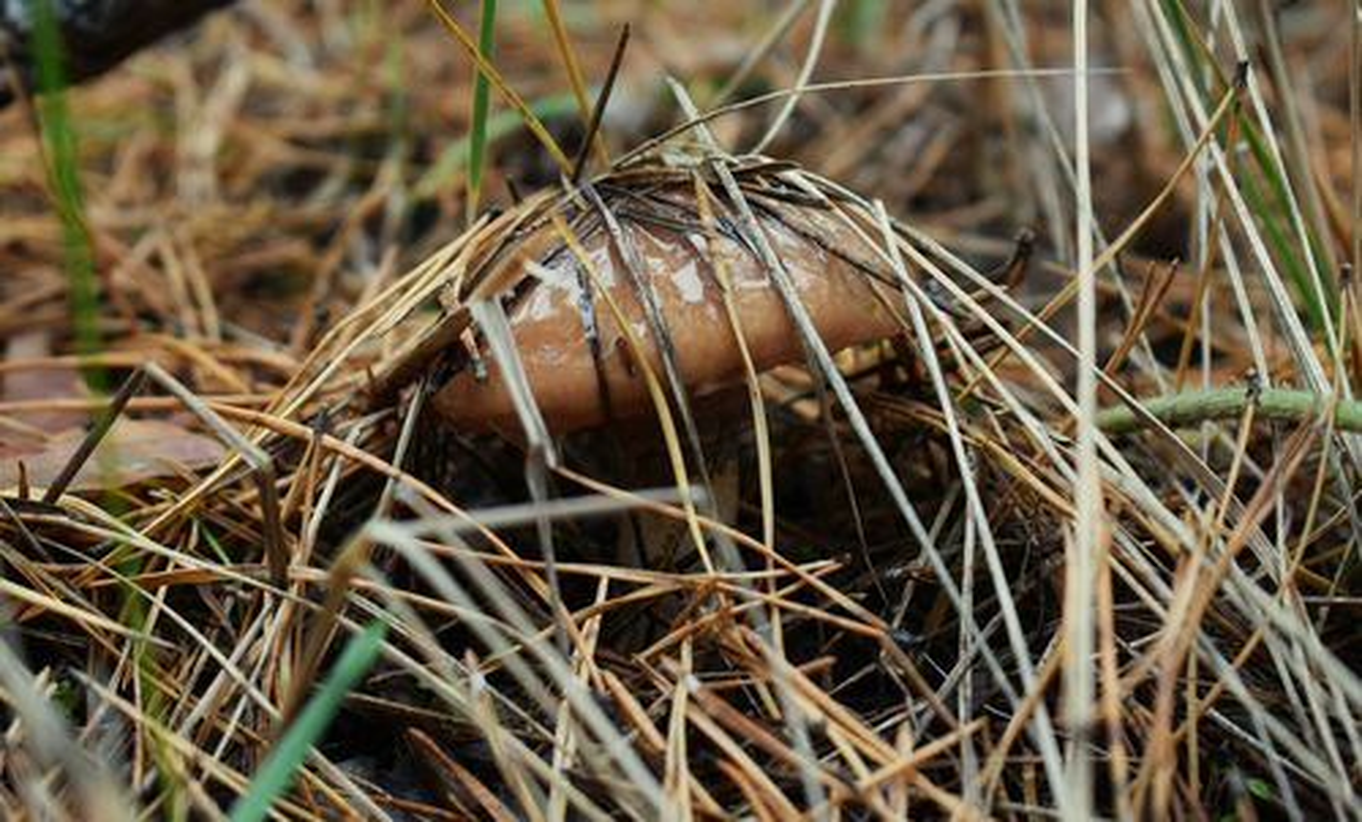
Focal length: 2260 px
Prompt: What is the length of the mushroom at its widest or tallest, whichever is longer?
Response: 6.7 cm

